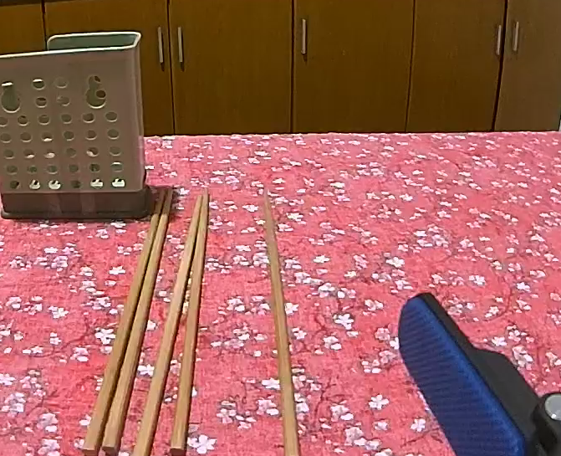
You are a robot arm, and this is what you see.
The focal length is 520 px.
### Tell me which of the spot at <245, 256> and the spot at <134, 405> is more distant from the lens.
The spot at <245, 256>.

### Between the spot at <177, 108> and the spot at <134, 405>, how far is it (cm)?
Around 139.4cm.

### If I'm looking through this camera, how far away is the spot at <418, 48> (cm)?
Around 160.4cm.

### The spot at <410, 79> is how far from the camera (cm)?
Around 165.5cm.

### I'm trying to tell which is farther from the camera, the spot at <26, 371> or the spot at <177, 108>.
The spot at <177, 108>.

